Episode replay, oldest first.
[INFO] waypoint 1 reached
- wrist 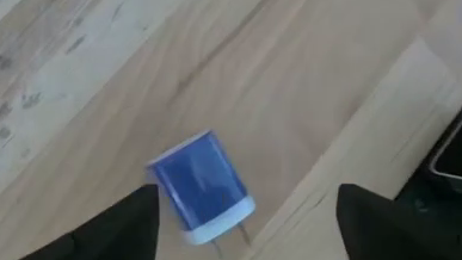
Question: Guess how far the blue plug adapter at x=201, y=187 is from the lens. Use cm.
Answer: The blue plug adapter at x=201, y=187 sits 13.5 centimeters from the camera.

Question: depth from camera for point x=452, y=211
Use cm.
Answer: The distance between the camera and point x=452, y=211 comes out to 17.7 centimeters.

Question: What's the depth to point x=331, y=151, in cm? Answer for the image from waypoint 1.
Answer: The camera is separated from point x=331, y=151 by 18.3 centimeters.

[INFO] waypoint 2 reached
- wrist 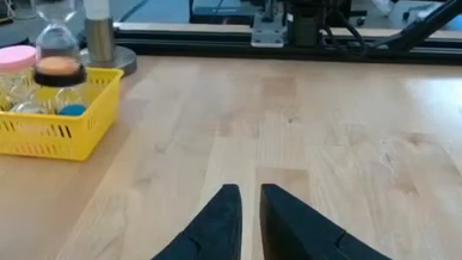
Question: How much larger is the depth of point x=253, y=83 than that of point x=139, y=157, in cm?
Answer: Relative to the camera, point x=253, y=83 is deeper than point x=139, y=157 by 15.4 centimeters.

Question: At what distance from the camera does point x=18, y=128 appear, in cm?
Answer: The camera is separated from point x=18, y=128 by 35.4 centimeters.

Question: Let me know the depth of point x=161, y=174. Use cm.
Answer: The image puts point x=161, y=174 at a depth of 35.8 centimeters.

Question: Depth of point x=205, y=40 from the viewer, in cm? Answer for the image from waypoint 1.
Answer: Along the camera's viewing axis, point x=205, y=40 is 16.8 centimeters out.

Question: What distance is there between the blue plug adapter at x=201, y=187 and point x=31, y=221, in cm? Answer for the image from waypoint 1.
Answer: A straight line from the blue plug adapter at x=201, y=187 to point x=31, y=221 would be 7.1 centimeters long.

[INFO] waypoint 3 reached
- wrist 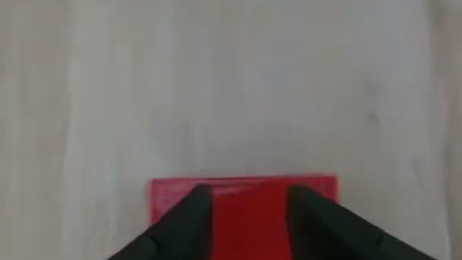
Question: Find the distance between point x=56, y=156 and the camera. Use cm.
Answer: The estimated depth of point x=56, y=156 from the camera is 14.3 centimeters.

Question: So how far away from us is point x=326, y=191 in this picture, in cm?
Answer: In this image, the depth of point x=326, y=191 is roughly 13.4 centimeters.

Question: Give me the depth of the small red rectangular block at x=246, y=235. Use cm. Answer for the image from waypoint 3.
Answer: The small red rectangular block at x=246, y=235 lies at roughly 12.2 centimeters from the camera.

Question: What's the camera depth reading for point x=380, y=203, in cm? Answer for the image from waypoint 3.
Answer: Relative to the camera, point x=380, y=203 sits at a depth of 13.4 centimeters.

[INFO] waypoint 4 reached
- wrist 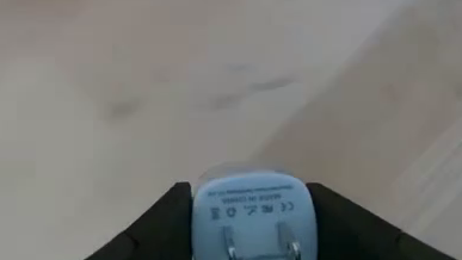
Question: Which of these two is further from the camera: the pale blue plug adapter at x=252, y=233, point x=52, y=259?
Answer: Comparing the pale blue plug adapter at x=252, y=233 with point x=52, y=259, the object at greater depth is point x=52, y=259.

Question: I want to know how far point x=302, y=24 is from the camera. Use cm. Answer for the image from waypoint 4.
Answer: From the lens, point x=302, y=24 is about 14.8 centimeters away.

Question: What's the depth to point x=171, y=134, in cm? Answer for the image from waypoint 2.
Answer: Point x=171, y=134 lies at roughly 41.9 centimeters from the camera.

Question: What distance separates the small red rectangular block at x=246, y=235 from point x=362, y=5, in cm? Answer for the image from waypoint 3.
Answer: The 3D distance between the small red rectangular block at x=246, y=235 and point x=362, y=5 comes to 9.3 centimeters.

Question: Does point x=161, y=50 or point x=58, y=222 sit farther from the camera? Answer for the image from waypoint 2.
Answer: Looking at point x=161, y=50 and point x=58, y=222, the one further back is point x=161, y=50.

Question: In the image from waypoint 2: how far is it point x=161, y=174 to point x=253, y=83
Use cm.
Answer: The segment joining point x=161, y=174 and point x=253, y=83 has a length of 22.6 centimeters.

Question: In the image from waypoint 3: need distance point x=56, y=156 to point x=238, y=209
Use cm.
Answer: Straight-line distance, point x=56, y=156 to point x=238, y=209: 7.2 centimeters.

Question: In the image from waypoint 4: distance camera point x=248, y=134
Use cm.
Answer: Measured from the camera, point x=248, y=134 is 15.0 centimeters away.

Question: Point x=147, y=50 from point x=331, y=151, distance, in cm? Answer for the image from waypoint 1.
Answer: Between point x=147, y=50 and point x=331, y=151, the distance is 9.5 centimeters.

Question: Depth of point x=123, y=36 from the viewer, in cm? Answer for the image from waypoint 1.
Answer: The z-distance from the camera to point x=123, y=36 is 15.8 centimeters.

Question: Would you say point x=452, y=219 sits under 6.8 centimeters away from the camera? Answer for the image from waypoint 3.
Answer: no

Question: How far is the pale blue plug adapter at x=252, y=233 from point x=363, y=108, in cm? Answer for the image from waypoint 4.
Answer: The Euclidean distance from the pale blue plug adapter at x=252, y=233 to point x=363, y=108 measures 8.2 centimeters.

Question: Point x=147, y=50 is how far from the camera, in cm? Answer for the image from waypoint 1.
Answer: The camera depth at point x=147, y=50 is 16.1 centimeters.

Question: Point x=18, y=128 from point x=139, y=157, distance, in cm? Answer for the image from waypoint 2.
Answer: A string stretched from point x=18, y=128 to point x=139, y=157 would measure 11.6 centimeters.

